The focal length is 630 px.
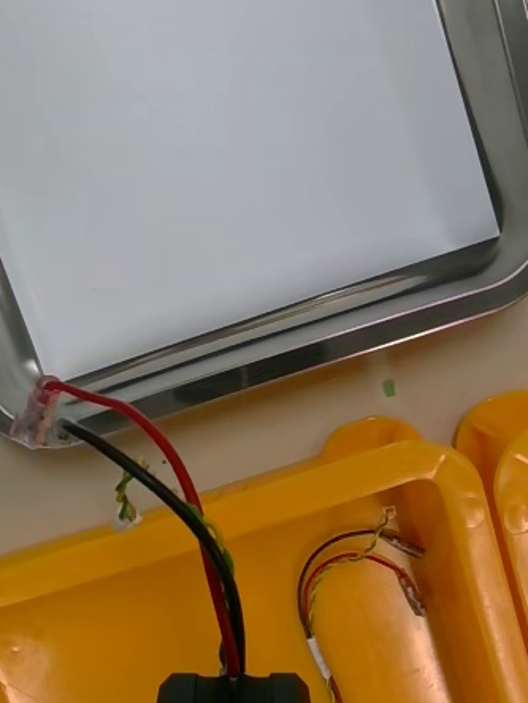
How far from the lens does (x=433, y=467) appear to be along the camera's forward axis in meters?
0.226

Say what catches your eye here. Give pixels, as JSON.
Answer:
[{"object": "red-and-black cable", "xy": [172, 497]}]

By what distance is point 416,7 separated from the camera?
266mm

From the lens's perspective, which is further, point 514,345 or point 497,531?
point 514,345

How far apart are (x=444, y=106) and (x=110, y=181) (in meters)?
0.145

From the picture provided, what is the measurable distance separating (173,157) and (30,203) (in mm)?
66

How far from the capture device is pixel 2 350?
27.0 centimetres

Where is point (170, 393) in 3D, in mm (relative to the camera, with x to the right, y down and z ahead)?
(-39, 18, 258)

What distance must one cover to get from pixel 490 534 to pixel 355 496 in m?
0.052

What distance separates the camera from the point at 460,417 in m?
0.295

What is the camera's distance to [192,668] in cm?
30.7

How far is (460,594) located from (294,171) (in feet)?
0.620

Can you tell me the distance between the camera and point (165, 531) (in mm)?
228

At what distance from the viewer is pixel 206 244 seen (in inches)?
10.94

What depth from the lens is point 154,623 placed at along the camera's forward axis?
0.303 m

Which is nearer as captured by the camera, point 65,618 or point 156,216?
point 156,216

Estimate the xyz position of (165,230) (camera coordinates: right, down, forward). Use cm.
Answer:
(-4.3, -5.3, 27.7)

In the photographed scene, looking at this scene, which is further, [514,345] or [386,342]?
[514,345]
